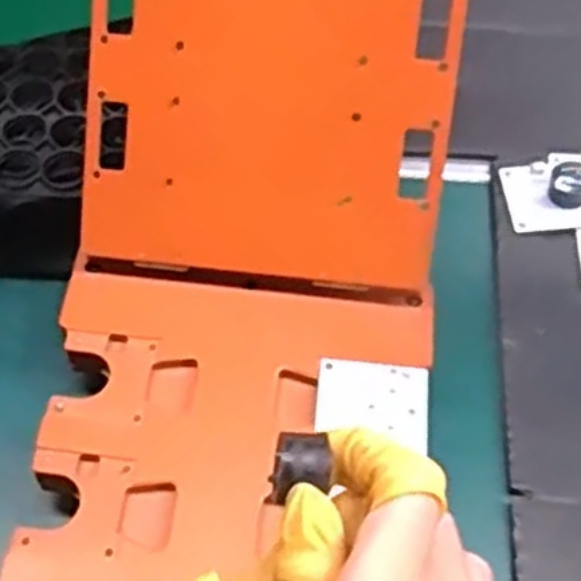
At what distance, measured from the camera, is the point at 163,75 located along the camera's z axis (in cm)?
41.8

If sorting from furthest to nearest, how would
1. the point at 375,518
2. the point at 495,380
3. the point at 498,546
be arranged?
the point at 495,380
the point at 498,546
the point at 375,518

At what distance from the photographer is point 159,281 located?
0.45 meters

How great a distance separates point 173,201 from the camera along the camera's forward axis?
16.98 inches

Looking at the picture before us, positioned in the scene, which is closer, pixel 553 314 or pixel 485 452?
pixel 485 452

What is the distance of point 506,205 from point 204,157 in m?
0.18

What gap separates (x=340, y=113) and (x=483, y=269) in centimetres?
12.5

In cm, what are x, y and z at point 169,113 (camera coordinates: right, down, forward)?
(-5.4, -7.9, 42.2)

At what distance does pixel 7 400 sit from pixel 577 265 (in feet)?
0.96

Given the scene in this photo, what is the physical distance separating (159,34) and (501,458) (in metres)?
0.24

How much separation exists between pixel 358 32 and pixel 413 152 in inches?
2.22

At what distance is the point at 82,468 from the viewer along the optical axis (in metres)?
0.39

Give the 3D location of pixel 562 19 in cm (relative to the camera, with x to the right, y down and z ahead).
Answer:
(16.7, -16.8, 60.7)

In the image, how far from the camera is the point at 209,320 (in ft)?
1.43

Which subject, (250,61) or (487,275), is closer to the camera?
(250,61)

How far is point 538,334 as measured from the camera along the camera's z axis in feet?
1.55

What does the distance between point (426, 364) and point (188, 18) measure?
184mm

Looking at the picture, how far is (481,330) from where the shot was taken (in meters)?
0.47

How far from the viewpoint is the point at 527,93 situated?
0.57 metres

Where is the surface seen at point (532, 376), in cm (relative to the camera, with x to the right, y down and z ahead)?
(11.3, 4.1, 45.8)

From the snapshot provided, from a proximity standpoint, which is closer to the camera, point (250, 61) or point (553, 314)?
point (250, 61)

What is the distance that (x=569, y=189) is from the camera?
0.51 metres

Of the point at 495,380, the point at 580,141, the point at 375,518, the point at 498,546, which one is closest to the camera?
the point at 375,518
